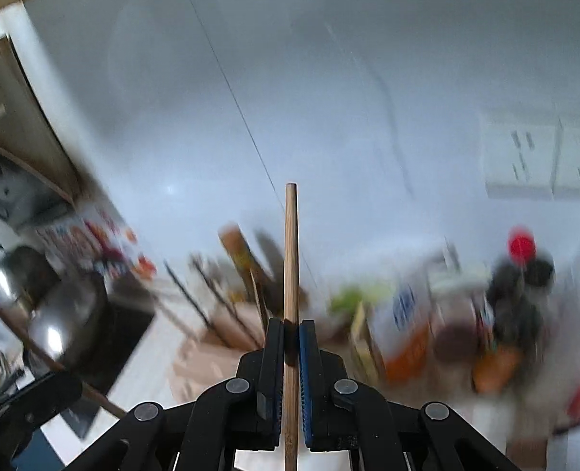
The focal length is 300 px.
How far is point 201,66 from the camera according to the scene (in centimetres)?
30.0

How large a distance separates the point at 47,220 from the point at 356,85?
747 mm

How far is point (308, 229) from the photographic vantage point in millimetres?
425

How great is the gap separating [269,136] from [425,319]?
30.3cm

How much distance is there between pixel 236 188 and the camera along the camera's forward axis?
0.417 meters

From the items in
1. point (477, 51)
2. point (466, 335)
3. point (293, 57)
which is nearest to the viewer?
point (477, 51)

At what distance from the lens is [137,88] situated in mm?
344

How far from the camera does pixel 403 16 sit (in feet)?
0.659

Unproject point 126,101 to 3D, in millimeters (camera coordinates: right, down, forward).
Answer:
(-242, -204, 364)

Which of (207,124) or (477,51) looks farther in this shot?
(207,124)

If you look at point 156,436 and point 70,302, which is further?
point 70,302

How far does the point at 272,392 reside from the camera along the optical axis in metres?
0.074

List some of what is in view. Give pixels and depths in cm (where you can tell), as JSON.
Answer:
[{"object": "wall sockets", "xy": [566, 161]}, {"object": "paler chopstick", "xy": [291, 252], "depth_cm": 12.5}]

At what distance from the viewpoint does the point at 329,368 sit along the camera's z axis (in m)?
0.089

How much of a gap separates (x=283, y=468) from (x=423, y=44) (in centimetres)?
54.9

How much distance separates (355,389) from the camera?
0.075 meters

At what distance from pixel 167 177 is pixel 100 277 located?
1.379ft

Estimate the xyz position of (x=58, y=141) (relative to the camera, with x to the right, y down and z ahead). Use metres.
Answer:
(-0.498, -0.212, 0.475)
